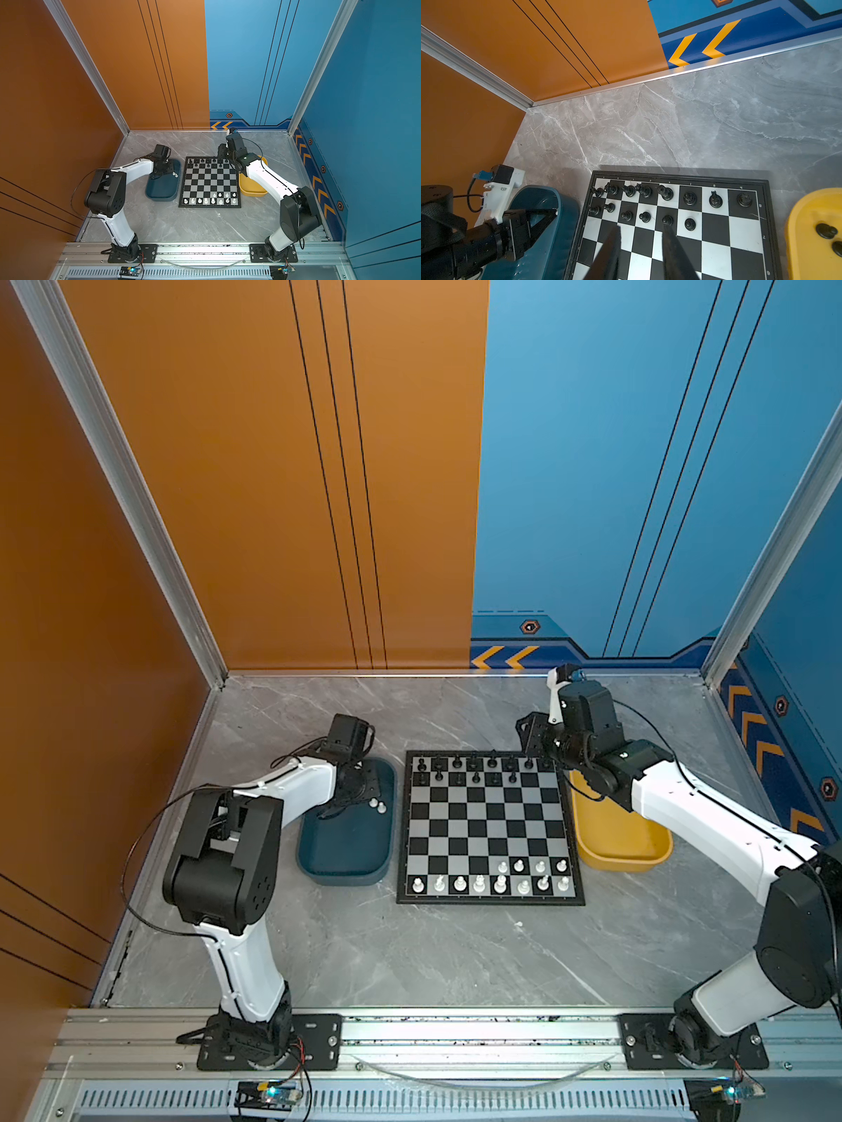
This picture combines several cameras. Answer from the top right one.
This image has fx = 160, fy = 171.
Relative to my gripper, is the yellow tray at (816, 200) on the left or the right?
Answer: right
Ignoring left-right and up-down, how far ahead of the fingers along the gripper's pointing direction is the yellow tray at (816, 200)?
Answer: 0.066 meters
